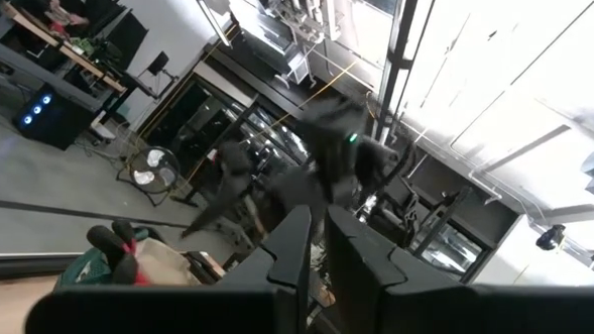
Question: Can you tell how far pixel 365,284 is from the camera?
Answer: 6.8 cm.

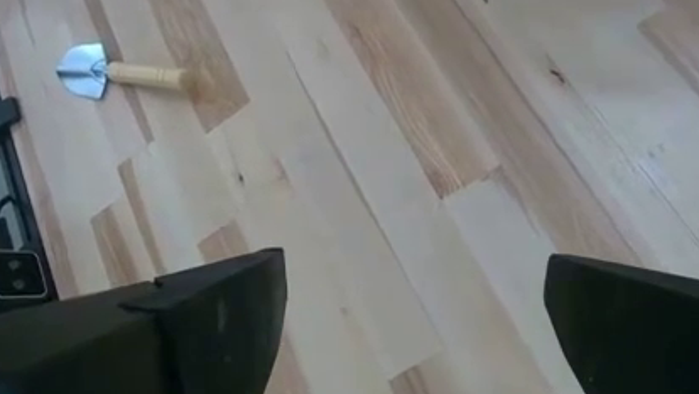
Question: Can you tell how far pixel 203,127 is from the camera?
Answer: 43.5 cm.

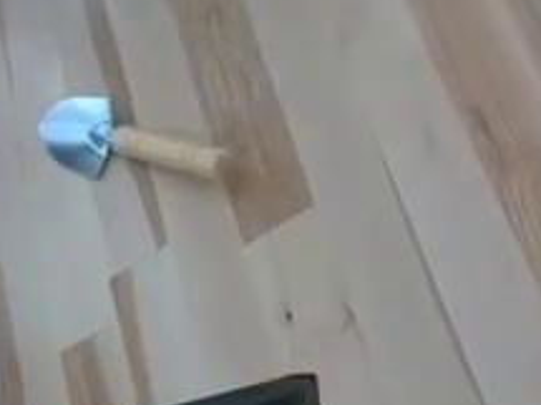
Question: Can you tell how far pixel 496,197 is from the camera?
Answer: 37.6 cm.

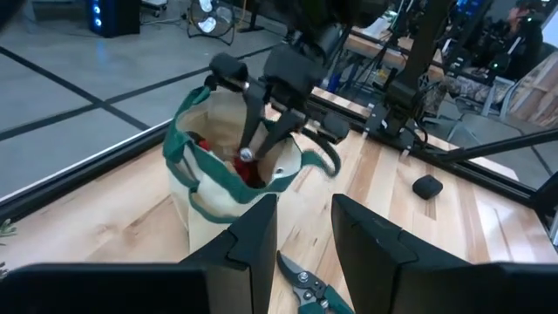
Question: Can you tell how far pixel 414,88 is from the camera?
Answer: 73.8 cm.

